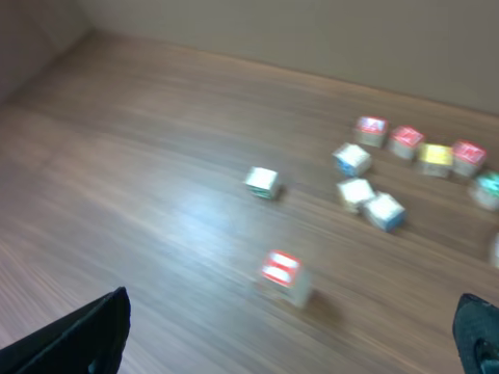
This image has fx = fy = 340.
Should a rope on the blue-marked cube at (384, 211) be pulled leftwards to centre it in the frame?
yes
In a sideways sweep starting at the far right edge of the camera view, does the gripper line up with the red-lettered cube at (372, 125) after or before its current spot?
before
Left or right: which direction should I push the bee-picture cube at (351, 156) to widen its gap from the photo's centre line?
right
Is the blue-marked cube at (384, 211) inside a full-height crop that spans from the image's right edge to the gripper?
yes
